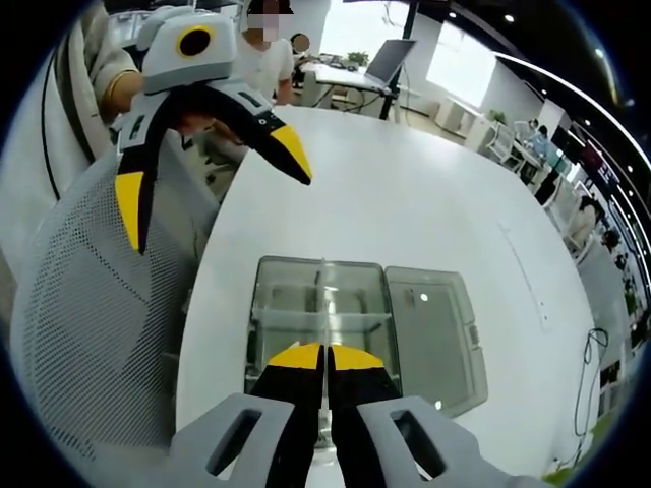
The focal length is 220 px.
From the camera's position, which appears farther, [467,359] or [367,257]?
[367,257]

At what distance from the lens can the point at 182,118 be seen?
137mm

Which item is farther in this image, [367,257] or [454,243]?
[454,243]

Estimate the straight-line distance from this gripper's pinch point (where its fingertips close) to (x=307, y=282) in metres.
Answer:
0.107

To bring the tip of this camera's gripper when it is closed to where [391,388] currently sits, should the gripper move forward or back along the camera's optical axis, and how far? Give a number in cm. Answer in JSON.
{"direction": "back", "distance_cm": 6.2}

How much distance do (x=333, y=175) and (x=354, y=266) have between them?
0.217 m

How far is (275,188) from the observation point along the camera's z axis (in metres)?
0.317

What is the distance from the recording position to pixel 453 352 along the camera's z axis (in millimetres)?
174

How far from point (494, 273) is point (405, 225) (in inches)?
7.46

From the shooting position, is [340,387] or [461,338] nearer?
[340,387]

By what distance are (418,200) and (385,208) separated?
3.34 inches

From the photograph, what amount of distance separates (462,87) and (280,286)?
5475 millimetres

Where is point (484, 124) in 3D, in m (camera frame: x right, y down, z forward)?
(2.554, -2.001, 2.320)

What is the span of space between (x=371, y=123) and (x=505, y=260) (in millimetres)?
540

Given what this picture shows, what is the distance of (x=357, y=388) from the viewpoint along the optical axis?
0.212ft

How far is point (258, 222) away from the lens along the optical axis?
272 mm

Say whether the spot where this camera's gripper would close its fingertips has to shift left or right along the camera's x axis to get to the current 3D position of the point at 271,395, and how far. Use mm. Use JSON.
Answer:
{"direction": "left", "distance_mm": 23}

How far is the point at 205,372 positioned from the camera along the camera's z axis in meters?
0.154

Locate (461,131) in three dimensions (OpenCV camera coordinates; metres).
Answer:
(2.773, -2.403, 3.291)

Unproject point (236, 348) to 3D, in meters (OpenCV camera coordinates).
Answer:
(-0.085, 0.094, 0.175)

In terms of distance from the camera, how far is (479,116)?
2403mm

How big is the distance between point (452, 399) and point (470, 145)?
4.003m

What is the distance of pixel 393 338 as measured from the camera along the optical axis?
16.5cm

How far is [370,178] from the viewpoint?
1.230 feet

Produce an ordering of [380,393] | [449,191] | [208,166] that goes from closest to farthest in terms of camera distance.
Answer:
[380,393] → [449,191] → [208,166]

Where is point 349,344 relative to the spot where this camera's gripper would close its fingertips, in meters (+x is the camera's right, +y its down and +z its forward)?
(0.019, 0.032, 0.070)

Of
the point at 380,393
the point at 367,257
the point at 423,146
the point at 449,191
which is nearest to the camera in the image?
the point at 380,393
